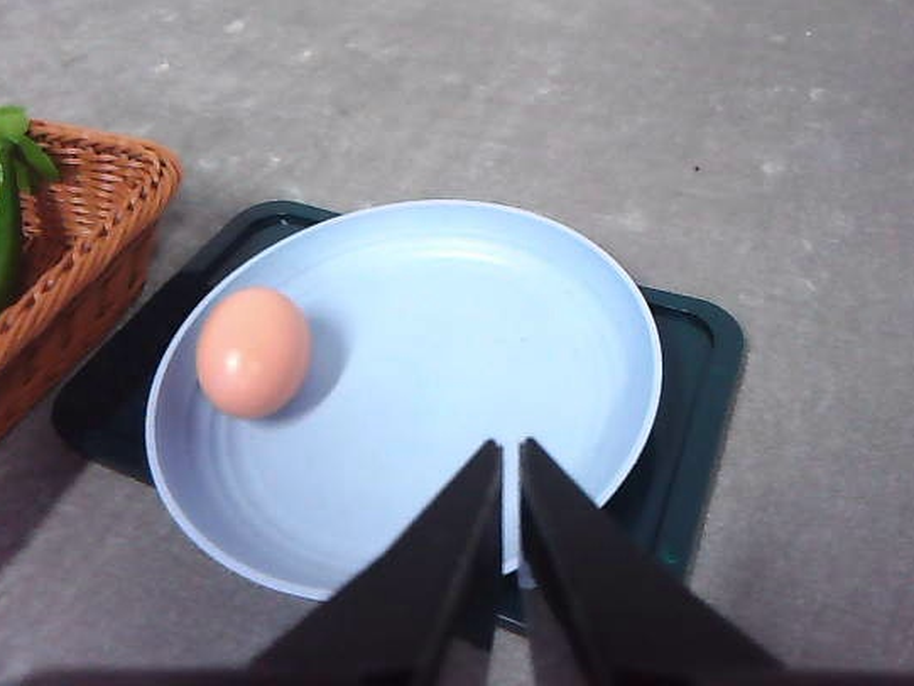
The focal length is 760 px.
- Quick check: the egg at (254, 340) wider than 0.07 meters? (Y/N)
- N.
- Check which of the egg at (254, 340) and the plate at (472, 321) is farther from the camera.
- The plate.
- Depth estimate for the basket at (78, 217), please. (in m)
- Approximately 0.388 meters.
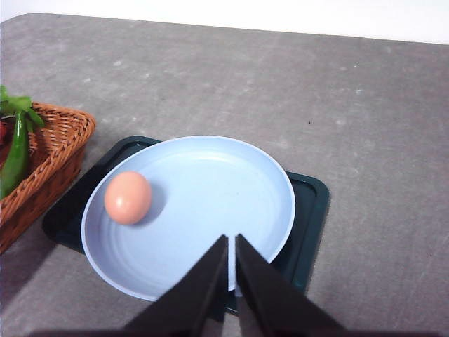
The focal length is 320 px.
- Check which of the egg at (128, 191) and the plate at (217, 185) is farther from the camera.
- The plate.
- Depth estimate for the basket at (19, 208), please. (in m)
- Approximately 0.295 meters.
